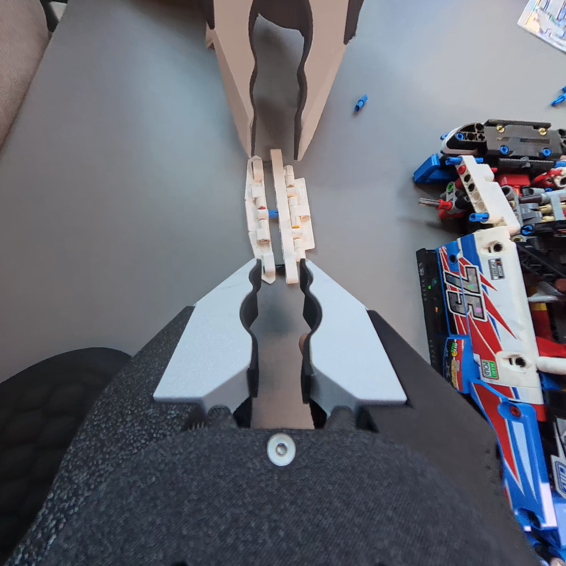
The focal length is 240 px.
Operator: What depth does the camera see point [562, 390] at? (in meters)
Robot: Approximately 0.119 m.
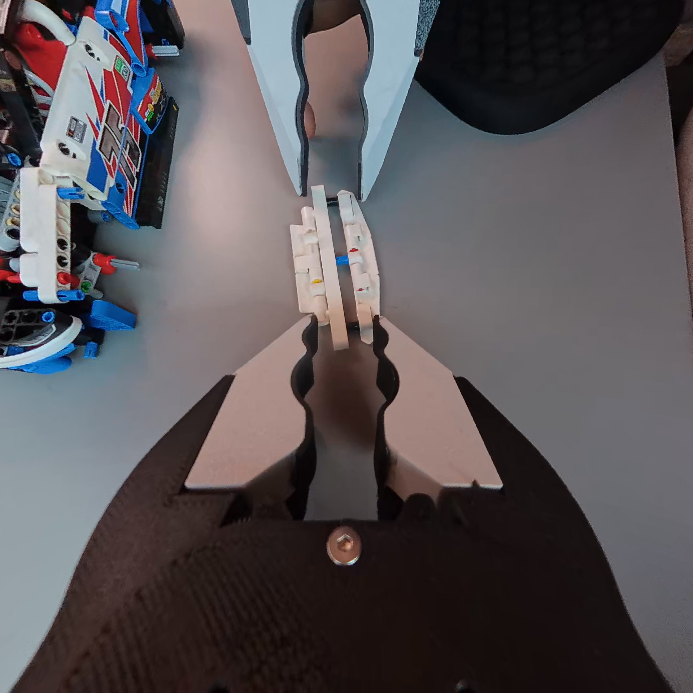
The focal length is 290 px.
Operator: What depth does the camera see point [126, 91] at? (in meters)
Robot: Approximately 0.168 m.
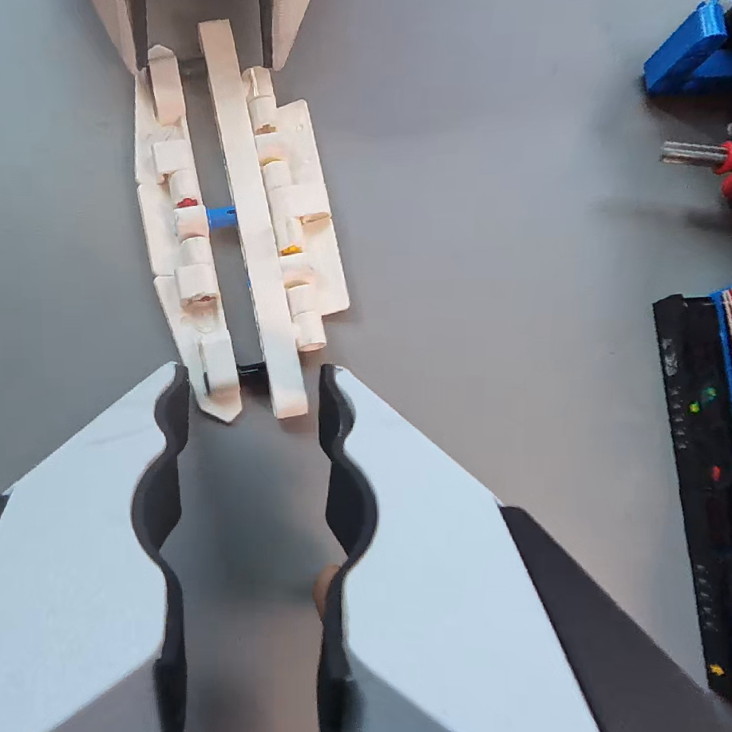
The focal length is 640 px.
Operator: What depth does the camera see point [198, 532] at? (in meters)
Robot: Approximately 0.148 m.
